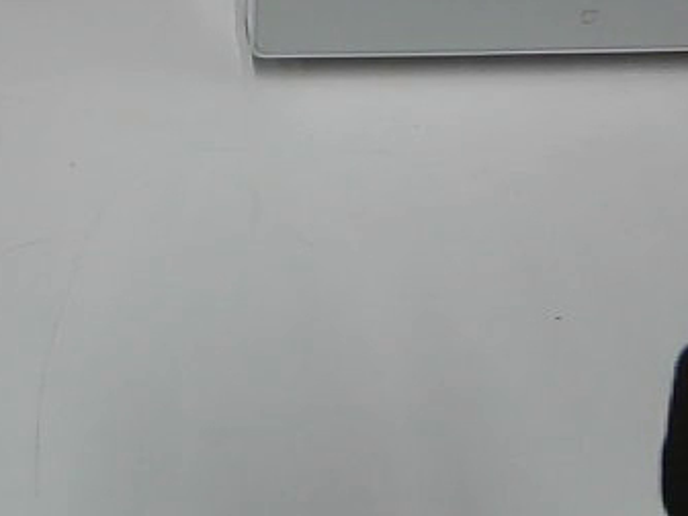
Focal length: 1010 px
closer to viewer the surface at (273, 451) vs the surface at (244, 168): The surface at (273, 451)
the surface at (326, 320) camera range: 18 in
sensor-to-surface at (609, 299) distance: 19 in
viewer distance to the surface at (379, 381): 17 in
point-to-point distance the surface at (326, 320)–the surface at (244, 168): 4 in
